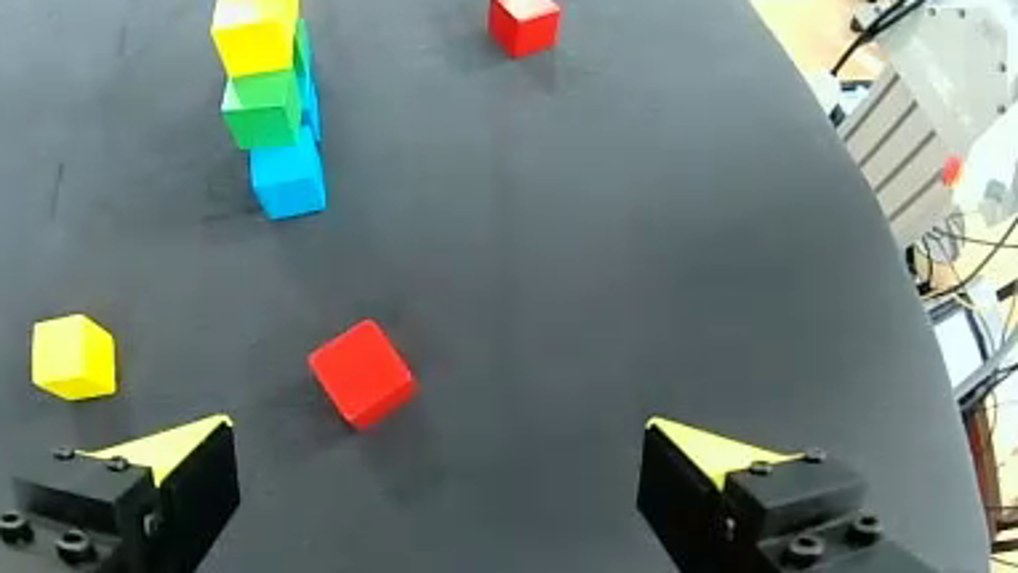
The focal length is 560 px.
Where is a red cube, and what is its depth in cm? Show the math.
Pixel: (361, 374)
Endpoints: (329, 397), (398, 351)
Apparent size = √((398 − 329)² + (397 − 351)²) = 83 px
True size ≈ 3.2 cm
Depth = focal length × true size ÷ apparent size = 560 × 3.2 ÷ 83 = 21.6 cm
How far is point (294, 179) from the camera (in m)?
0.248
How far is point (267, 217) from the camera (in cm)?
27.1
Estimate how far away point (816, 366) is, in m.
0.231
